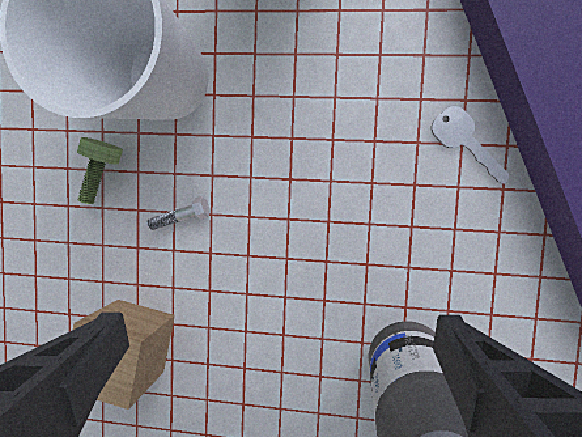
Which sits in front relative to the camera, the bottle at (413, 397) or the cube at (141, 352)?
the bottle
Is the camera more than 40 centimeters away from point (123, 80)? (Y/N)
N
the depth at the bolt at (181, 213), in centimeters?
24 centimeters
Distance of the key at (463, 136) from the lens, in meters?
0.21 meters
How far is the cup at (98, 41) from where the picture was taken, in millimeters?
207 millimeters
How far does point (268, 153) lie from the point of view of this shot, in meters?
0.23 meters
